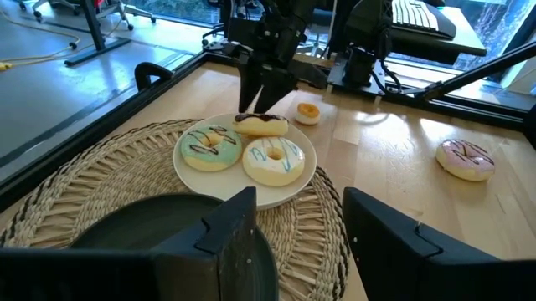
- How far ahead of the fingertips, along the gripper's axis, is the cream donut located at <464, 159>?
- 11.5 inches or so.
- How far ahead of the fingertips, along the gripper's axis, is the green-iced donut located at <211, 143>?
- 10.7 inches or so.
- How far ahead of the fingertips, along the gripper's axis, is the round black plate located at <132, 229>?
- 5.4 inches or so.
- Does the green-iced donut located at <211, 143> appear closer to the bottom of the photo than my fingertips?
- No.
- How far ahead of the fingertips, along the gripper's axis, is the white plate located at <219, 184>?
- 8.6 inches or so.
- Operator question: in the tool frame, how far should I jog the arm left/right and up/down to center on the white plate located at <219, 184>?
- Aligning the claw with the white plate located at <219, 184> in the gripper's own frame takes 3.0 inches left and 4.0 inches down.
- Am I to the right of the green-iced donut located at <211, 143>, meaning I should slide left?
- yes
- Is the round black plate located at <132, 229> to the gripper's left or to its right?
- Pretty sure it's left.
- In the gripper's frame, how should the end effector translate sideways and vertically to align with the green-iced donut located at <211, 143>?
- To line the gripper up with the green-iced donut located at <211, 143> in its own frame, it should move 3.8 inches left and 2.5 inches down.
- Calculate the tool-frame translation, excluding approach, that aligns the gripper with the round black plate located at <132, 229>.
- The gripper should go 6.0 inches left and 4.4 inches down.
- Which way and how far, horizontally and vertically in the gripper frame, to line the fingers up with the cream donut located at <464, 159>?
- The alignment correction needed for the cream donut located at <464, 159> in the gripper's own frame is 11.4 inches right and 3.7 inches down.
